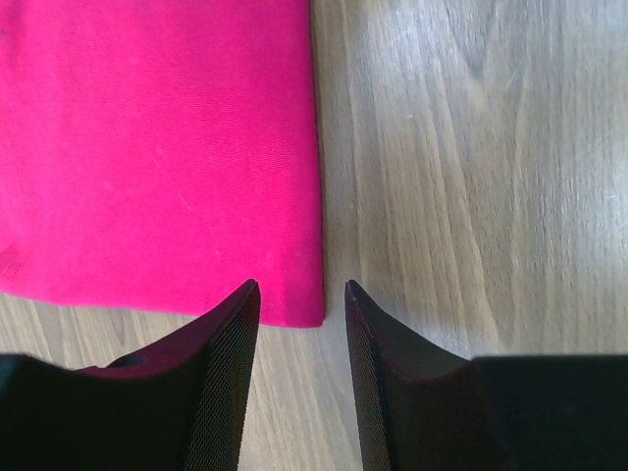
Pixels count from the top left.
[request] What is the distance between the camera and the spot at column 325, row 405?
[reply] 7.6 inches
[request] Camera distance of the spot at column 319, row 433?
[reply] 7.8 inches
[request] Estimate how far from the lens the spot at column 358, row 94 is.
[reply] 6.0 inches
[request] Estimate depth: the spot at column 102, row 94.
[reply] 7.4 inches
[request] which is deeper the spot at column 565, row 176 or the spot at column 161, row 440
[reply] the spot at column 565, row 176
